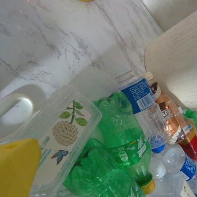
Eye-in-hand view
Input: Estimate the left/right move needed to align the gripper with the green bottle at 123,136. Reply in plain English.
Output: The TCP must translate sideways to align with the green bottle at 123,136, by 0.004 m to the right.
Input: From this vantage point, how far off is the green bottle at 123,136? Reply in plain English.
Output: The estimated depth of the green bottle at 123,136 from the camera is 0.216 m.
